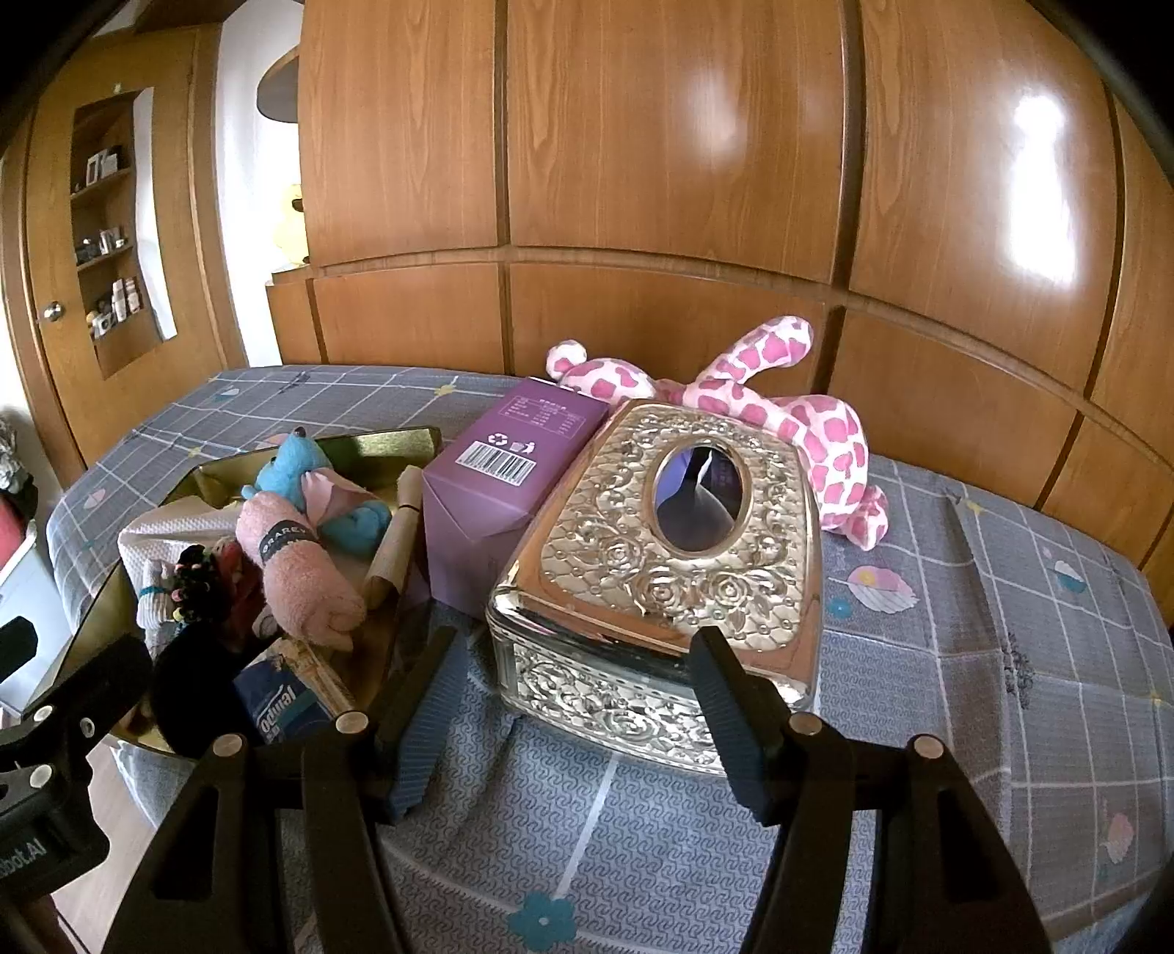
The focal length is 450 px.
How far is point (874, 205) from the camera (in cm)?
29.7
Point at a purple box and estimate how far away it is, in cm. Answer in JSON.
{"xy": [495, 475], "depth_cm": 20.7}
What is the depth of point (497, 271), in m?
0.49
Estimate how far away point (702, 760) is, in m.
0.16
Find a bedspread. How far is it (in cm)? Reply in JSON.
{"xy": [511, 836], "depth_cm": 16.2}
